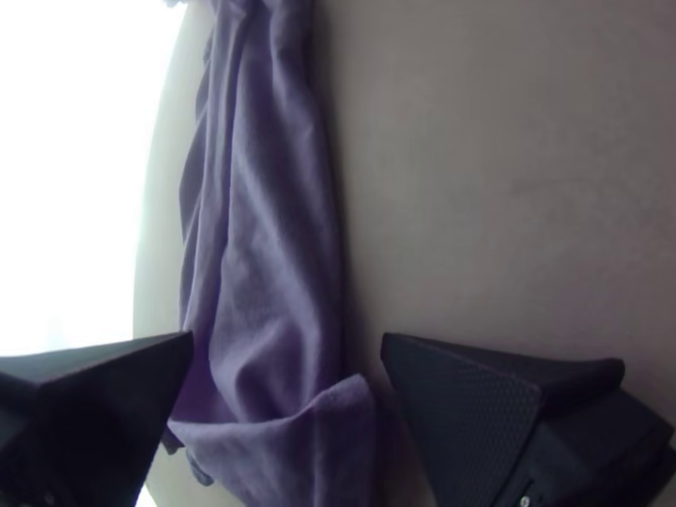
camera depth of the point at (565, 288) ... 2.8 inches.
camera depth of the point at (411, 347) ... 3.5 inches.
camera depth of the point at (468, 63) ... 3.6 inches.
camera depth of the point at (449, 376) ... 2.8 inches.
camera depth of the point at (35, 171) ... 16.8 inches.
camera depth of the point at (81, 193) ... 19.7 inches.
